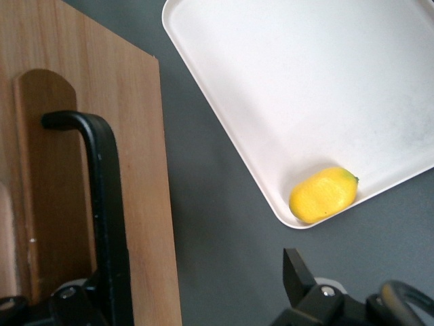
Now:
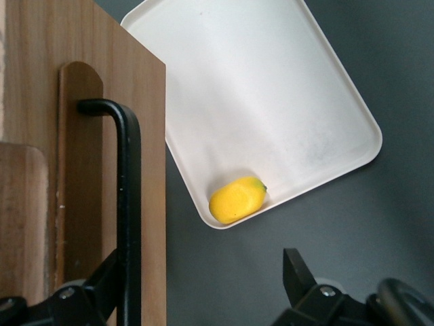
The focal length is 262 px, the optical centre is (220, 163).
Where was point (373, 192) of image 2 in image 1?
out of view
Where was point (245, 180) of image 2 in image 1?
[332, 172]
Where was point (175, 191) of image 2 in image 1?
[243, 190]
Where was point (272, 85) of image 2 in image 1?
[351, 59]
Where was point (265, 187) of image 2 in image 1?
[356, 178]
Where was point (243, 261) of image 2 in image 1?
[329, 264]
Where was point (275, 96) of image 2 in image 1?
[356, 71]
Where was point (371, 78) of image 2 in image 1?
out of view
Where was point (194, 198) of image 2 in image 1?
[266, 197]
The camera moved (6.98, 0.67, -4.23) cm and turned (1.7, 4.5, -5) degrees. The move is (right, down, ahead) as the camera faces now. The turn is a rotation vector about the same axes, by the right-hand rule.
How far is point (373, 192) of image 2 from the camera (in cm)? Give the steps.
Match in image 1: out of view, so can't triangulate
Depth by eye ≈ 33.7 cm
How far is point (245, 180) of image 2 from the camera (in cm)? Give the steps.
Match in image 1: (332, 172)
Lens distortion: small
With the camera's turn undone = (332, 172) rotated by (-1.7, -4.5, 5) degrees = (307, 188)
Shift in x = 307 - 245 = 62 px
Pixels from centre = 307 - 220 = 87 px
Depth = (focal length × move right - pixels from centre × move ahead) / shift = (262 × 6.98 - 87 × (-4.23)) / 62 = (1828.76 - (-368.01)) / 62 = 2196.77 / 62 = 35.4 cm
